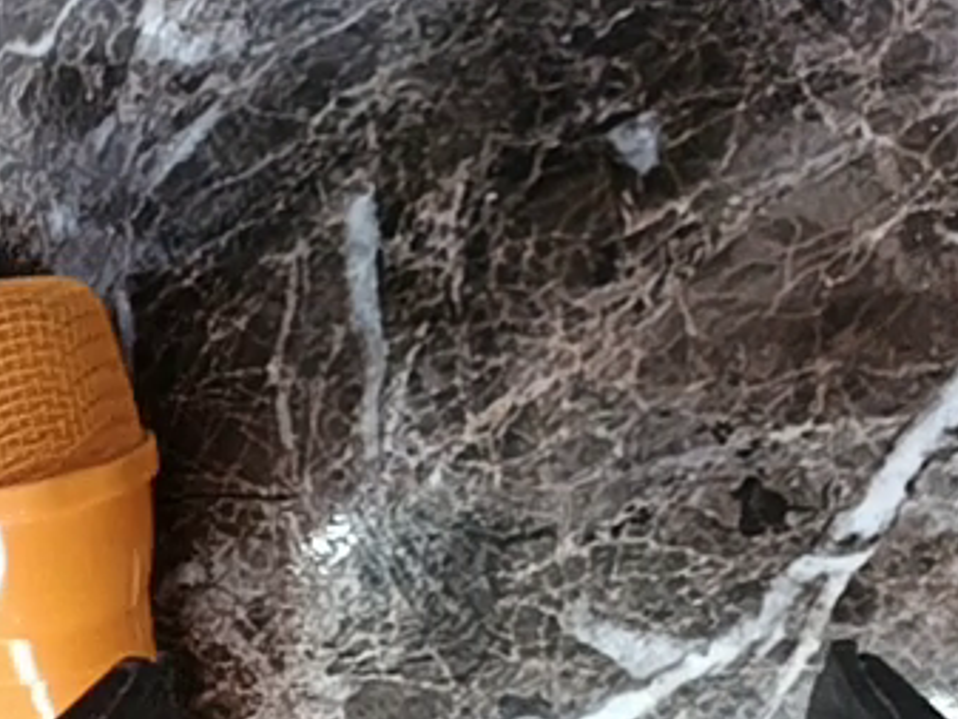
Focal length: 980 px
If I wanted my jaws lined up with the orange microphone, how far would I slide sideways? No need to be exact. Don't use digits. left seven centimetres
How much more forward travel do the fingers need to be level with the orange microphone? No need to be exact. Don't use digits. four centimetres
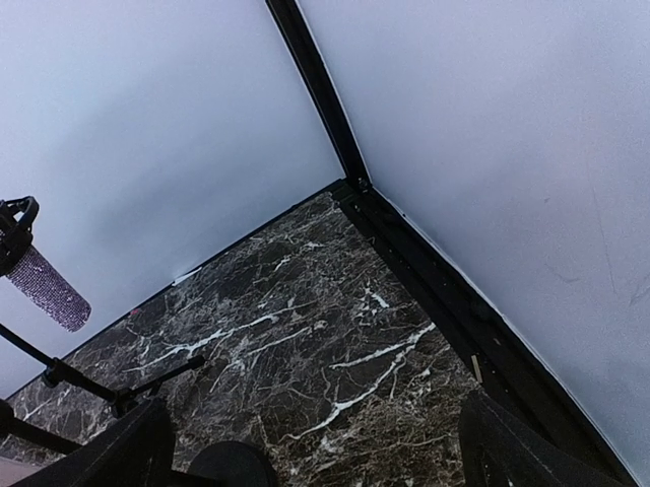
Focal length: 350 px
If I wanted my jaws lined up with the microphone, how far would I slide sideways? No need to be exact. Don't use digits. left twenty-five centimetres
How much more forward travel do the fingers need to be level with the microphone? No need to be exact. Don't use digits. thirteen centimetres
